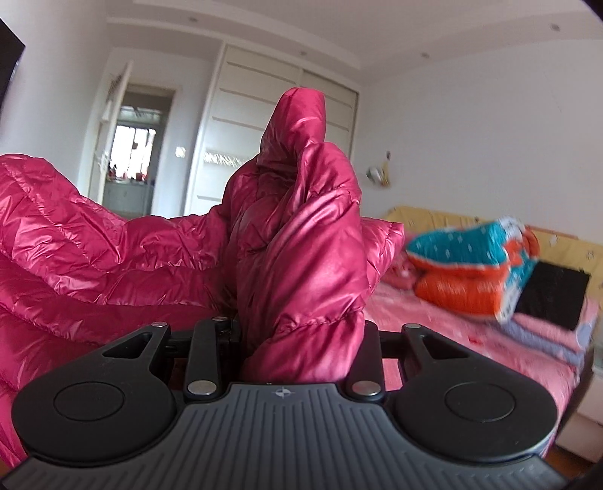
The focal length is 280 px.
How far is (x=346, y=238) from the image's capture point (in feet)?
0.301

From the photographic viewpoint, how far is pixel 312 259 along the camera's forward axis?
0.087 m

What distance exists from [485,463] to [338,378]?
4.3cm

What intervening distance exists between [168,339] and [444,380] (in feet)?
0.276

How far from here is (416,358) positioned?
0.073 meters

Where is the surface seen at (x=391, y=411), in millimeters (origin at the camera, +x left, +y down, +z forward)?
(-20, 35, 54)

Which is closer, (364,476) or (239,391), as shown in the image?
(364,476)

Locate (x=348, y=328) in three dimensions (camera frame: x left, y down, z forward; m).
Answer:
(-0.013, 0.022, 0.080)

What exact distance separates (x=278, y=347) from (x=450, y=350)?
0.179 feet

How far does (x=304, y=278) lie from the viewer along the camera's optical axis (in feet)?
0.280

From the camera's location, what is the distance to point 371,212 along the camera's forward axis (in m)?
2.404

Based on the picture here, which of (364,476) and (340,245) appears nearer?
(364,476)

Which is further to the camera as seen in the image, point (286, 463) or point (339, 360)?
point (339, 360)

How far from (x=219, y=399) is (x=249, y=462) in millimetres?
19

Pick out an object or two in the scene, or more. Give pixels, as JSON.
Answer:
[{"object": "open doorway", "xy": [136, 151]}, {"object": "yellow headboard", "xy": [445, 219]}, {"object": "pink blanket", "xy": [482, 351]}, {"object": "black cushion", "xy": [550, 294]}]

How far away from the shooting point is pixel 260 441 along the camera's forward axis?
0.045 meters

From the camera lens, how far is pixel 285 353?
76 millimetres

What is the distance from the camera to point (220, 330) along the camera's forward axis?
9.5 cm
